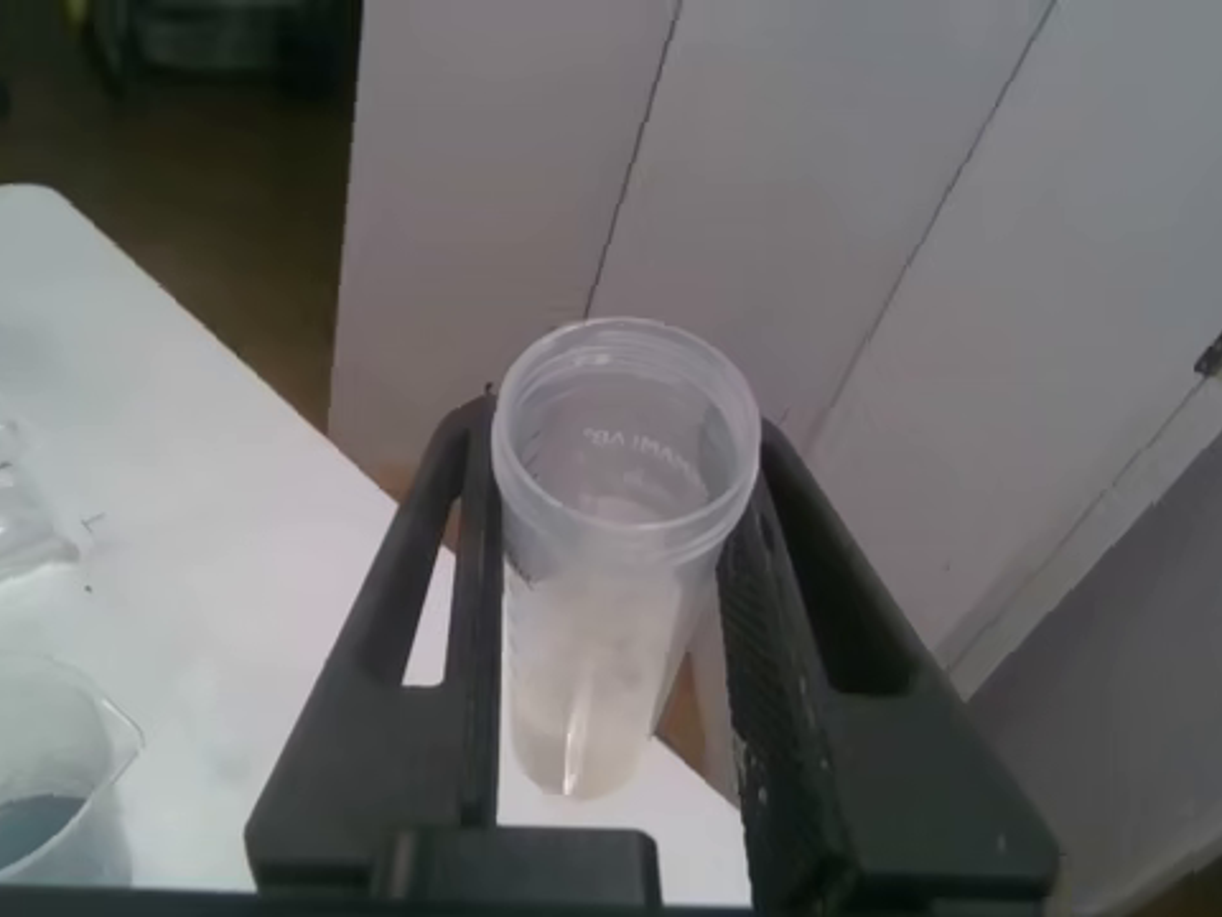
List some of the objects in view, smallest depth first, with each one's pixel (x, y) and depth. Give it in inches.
- white cabinet: [790, 166]; 39.2 in
- white cabinet: [495, 141]; 45.4 in

